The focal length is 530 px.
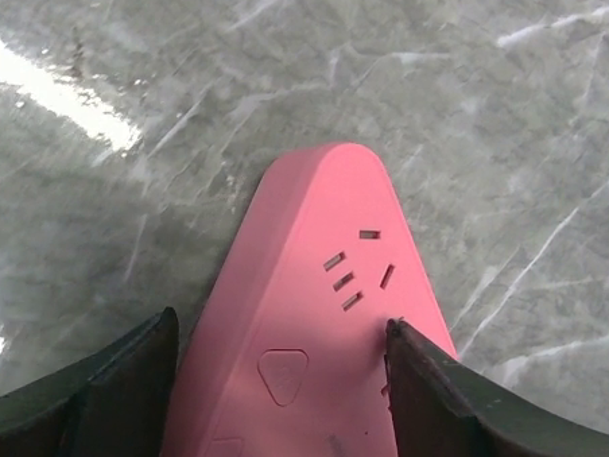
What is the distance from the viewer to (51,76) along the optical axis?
0.469 feet

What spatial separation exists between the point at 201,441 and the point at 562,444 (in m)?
0.088

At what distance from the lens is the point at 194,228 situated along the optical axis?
161 millimetres

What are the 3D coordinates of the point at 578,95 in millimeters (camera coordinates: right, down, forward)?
(113, -55, 220)

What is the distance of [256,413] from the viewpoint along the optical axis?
0.127 m

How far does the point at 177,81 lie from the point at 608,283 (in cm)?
20.4

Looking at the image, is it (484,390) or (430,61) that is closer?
(484,390)

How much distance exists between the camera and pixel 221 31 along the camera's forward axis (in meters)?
0.160

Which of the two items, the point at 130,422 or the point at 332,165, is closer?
the point at 130,422

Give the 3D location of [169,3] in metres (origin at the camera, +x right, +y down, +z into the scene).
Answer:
(-0.039, -0.064, 0.154)

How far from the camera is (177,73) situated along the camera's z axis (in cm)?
15.6

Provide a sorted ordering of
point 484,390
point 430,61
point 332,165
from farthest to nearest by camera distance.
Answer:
1. point 430,61
2. point 332,165
3. point 484,390

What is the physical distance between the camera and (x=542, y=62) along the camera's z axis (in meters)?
0.210

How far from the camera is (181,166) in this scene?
0.158m

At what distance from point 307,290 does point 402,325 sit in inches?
1.03

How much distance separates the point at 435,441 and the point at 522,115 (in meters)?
0.156

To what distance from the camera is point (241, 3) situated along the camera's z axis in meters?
0.162

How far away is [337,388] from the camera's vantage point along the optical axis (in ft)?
0.448

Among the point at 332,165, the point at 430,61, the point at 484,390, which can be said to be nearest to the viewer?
the point at 484,390

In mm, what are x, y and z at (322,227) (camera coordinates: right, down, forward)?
(5, 0, 139)

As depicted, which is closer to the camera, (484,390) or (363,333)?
(484,390)

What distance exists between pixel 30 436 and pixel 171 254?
0.300ft

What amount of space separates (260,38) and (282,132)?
0.029m
